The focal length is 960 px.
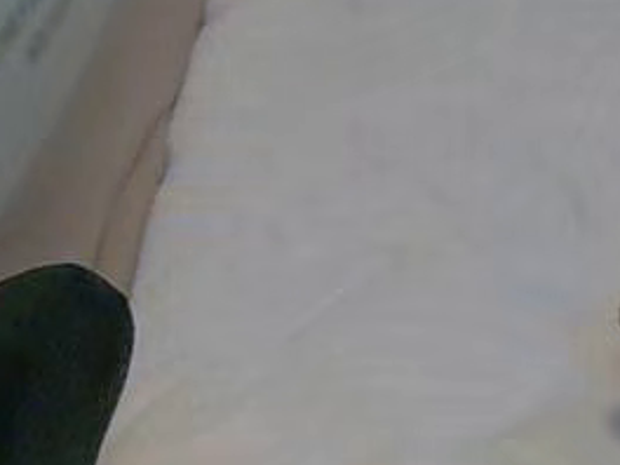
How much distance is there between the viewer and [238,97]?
0.720m

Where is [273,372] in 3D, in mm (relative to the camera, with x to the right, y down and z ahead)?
(-17, 65, 444)

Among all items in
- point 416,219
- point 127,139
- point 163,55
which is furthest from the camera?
point 163,55

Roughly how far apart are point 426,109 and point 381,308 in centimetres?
21.1

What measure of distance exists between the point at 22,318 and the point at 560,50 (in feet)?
2.075

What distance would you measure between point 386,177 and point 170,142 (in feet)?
0.580

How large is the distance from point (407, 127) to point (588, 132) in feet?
0.379

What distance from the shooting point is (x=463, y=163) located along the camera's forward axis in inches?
22.52

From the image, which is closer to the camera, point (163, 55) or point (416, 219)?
point (416, 219)

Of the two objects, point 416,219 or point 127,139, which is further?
point 127,139

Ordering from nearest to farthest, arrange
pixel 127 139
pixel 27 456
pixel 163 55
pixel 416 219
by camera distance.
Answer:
pixel 27 456 → pixel 416 219 → pixel 127 139 → pixel 163 55

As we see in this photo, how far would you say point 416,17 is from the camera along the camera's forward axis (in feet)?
2.544

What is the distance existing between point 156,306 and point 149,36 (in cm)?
31.1

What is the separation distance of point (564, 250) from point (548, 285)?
3.0 centimetres

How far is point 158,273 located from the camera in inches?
21.10

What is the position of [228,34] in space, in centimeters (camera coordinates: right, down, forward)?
(-6.9, -16.8, 83.1)

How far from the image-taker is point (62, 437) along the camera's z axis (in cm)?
8.5

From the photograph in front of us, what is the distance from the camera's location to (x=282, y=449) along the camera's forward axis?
399mm

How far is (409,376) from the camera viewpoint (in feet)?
1.385

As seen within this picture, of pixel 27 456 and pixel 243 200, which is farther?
pixel 243 200

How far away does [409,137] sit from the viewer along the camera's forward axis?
2.007ft

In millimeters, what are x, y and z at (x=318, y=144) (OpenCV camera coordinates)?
(5, -56, 629)

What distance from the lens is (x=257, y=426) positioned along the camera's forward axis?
0.415m
